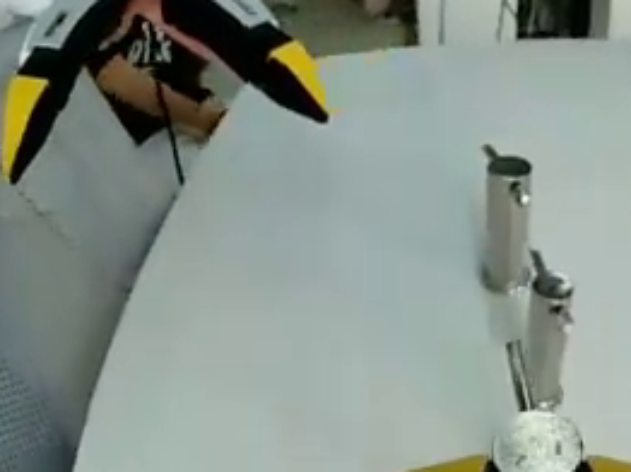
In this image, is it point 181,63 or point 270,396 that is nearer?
point 270,396

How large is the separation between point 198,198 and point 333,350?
0.601 feet

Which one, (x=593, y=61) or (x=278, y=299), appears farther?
(x=593, y=61)

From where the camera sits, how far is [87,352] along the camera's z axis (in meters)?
0.284

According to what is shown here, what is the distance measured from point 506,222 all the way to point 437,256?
6.0 cm

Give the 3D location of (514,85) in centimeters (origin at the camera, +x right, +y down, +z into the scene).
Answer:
(17.4, -13.9, 42.6)

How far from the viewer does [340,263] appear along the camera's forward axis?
273 millimetres

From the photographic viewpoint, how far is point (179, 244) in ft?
1.055

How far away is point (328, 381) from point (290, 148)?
8.94 inches

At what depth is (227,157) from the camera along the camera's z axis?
40.8cm

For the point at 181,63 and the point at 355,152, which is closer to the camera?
the point at 355,152

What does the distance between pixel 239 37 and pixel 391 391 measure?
0.627 feet

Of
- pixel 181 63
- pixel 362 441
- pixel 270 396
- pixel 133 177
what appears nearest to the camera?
pixel 362 441

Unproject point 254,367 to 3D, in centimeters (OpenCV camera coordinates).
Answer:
(-3.0, 5.8, 22.8)

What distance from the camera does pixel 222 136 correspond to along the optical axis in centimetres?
44.4

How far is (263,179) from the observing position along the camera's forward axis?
364 mm

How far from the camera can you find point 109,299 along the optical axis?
0.310 meters

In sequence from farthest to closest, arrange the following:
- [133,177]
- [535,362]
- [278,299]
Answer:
[133,177]
[278,299]
[535,362]

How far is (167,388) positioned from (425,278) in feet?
0.456

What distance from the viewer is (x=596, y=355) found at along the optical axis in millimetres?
187

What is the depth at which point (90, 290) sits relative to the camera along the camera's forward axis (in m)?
0.301

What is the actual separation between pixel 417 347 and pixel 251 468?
0.291 ft

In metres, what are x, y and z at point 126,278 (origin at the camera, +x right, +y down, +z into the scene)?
(-0.129, 0.026, 0.325)
